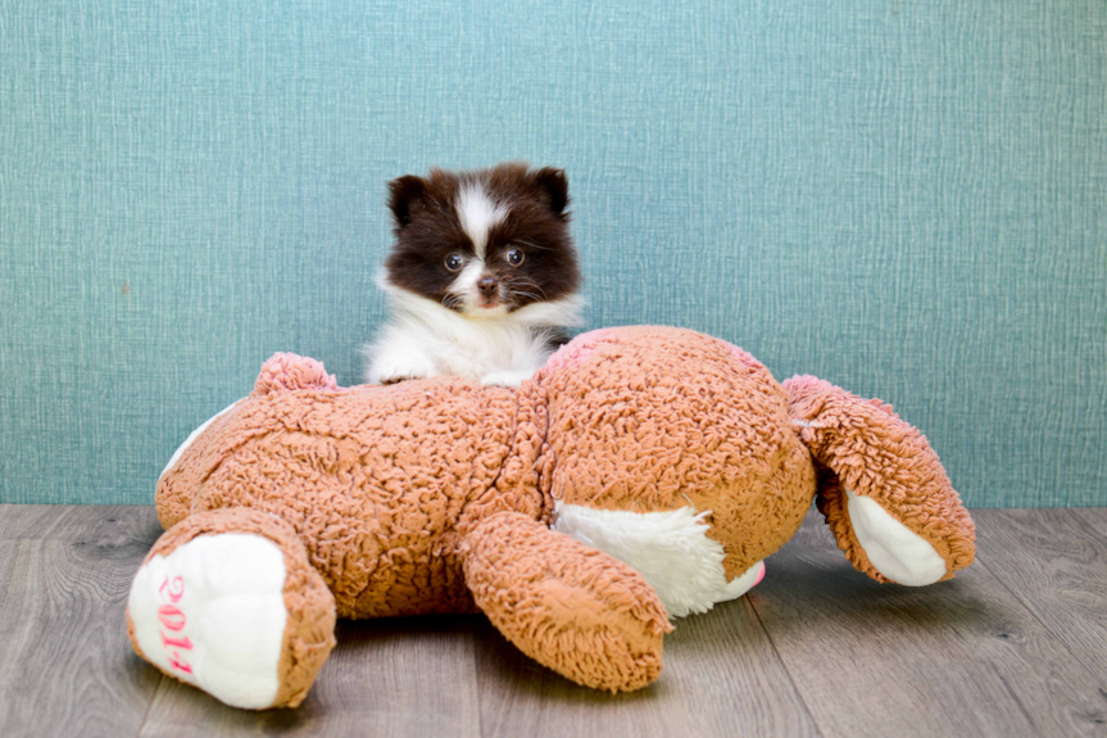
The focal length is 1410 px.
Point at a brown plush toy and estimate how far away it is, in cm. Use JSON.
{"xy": [518, 507], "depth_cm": 80.8}
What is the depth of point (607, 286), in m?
1.09
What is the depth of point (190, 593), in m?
0.71
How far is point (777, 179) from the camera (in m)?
1.08
